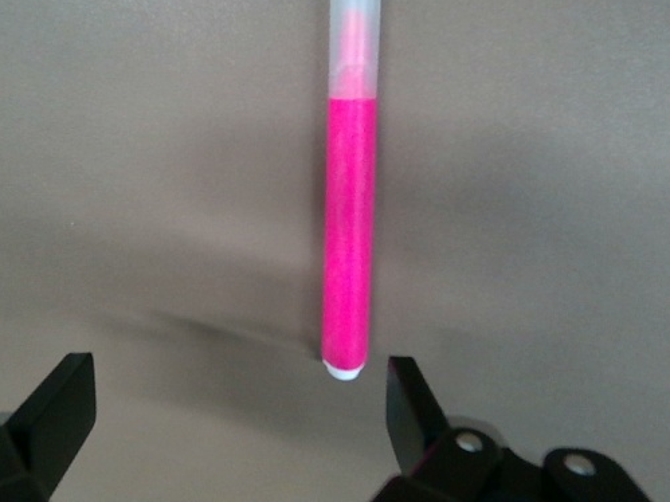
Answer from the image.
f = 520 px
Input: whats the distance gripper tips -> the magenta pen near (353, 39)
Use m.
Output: About 0.108 m
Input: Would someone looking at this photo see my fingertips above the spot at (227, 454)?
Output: Yes
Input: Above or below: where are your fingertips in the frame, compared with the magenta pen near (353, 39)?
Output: Below
